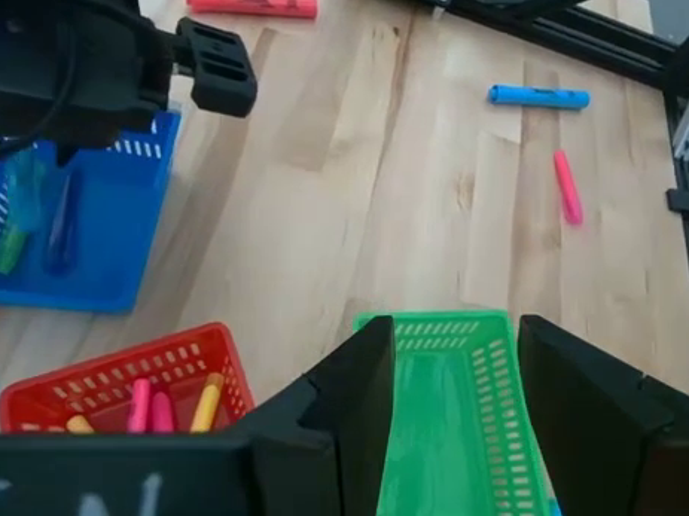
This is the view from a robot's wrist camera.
Compared with the jaws, the blue basket at pixel (26, 208) is off to the left.
Measured from the camera, the blue basket at pixel (26, 208) is 32.0 cm away.
